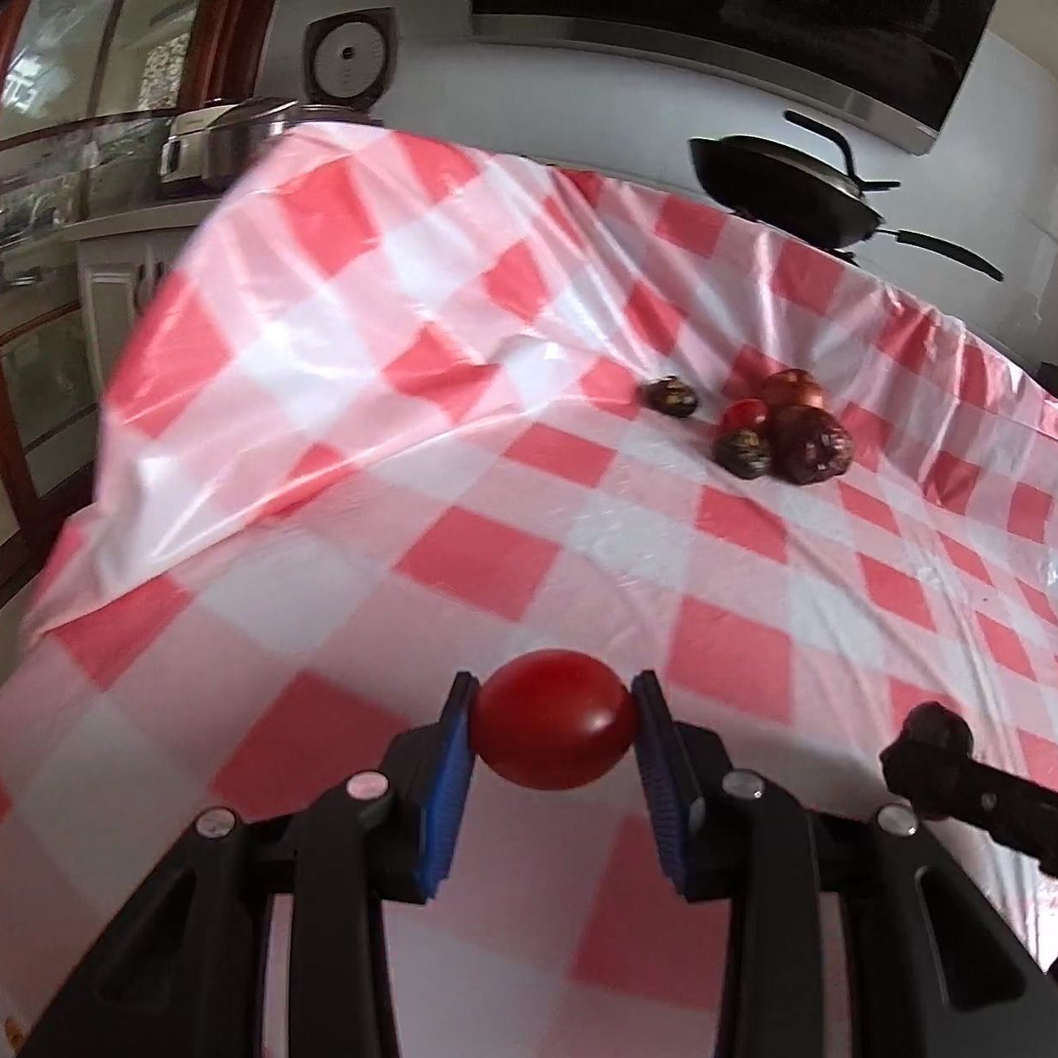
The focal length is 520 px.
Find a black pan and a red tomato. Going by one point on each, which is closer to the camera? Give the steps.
Black pan: at (779, 185), depth ≈ 50.1 cm
Red tomato: at (553, 718), depth ≈ 10.3 cm
Comparison: 10.3 < 50.1
Answer: red tomato
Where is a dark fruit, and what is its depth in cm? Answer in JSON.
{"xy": [741, 450], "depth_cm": 33.4}
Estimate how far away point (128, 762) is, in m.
0.11
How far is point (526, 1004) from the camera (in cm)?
9.7
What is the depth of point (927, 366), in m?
0.37
